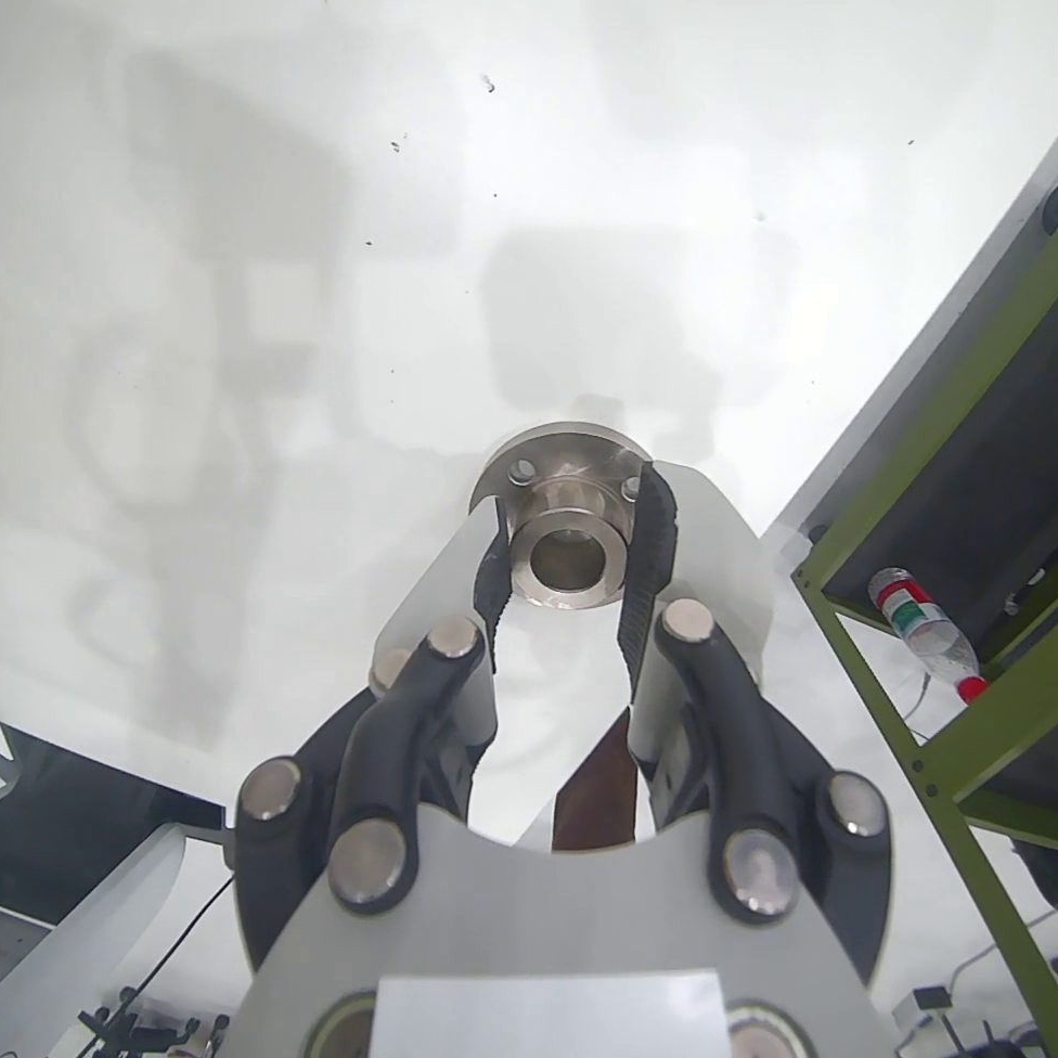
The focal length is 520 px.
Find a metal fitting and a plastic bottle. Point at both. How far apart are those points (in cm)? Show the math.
Metal fitting: pixel (565, 562), depth ≈ 12.4 cm
Plastic bottle: pixel (926, 627), depth ≈ 64.7 cm
Gap across the image ≈ 46.7 cm
Depth gap = 64.7 - 12.4 = 52.3 cm
Total distance = √(gap across the image² + depth gap²) = √(46.7² + 52.3²) = 70.1 cm
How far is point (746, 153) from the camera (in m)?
0.103
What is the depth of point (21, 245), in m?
0.115
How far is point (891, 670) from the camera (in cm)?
98.5
